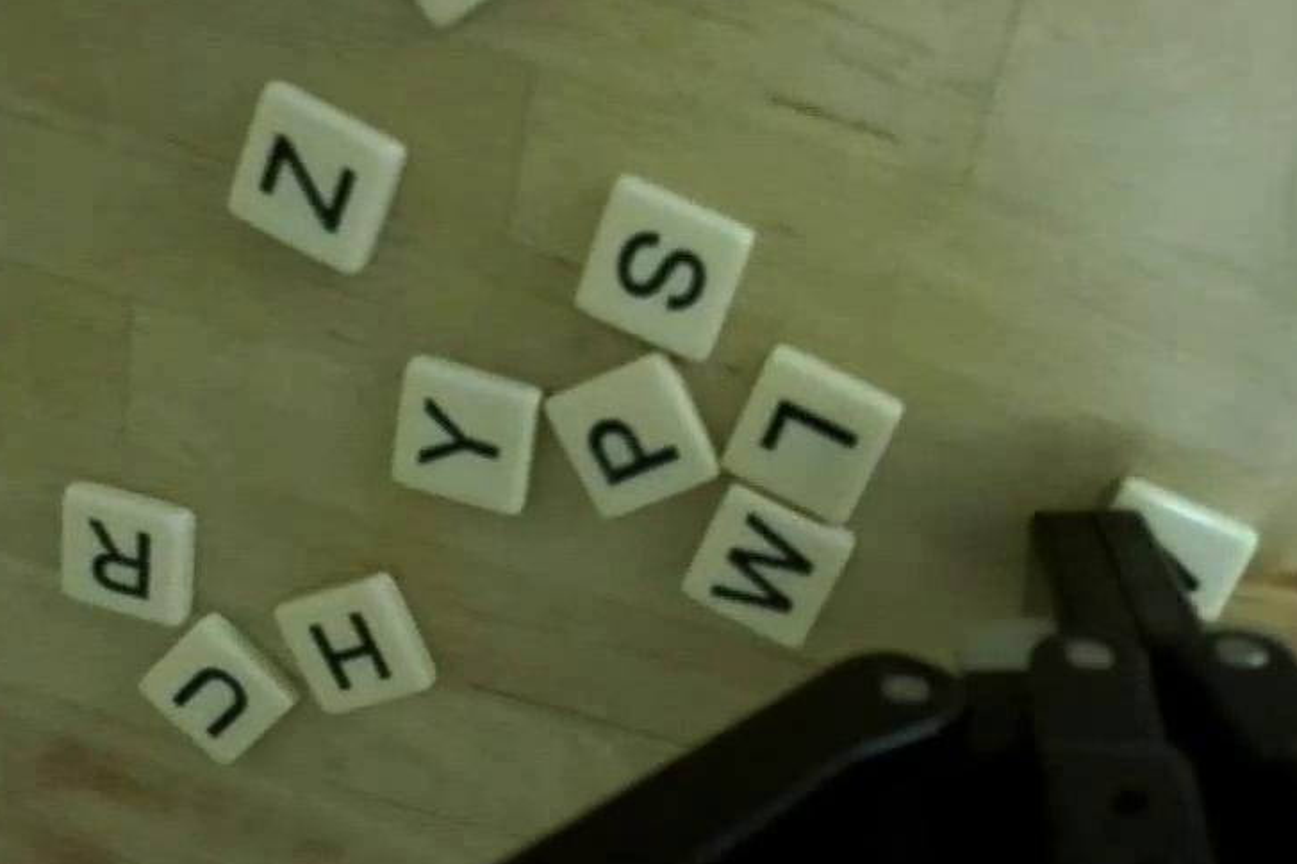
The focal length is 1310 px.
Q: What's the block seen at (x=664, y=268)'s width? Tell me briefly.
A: Something like 0.019m.
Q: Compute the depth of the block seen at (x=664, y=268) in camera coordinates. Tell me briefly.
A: About 0.166m.
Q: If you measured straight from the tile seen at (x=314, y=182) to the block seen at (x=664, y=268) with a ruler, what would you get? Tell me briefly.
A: Best guess: 0.047m.
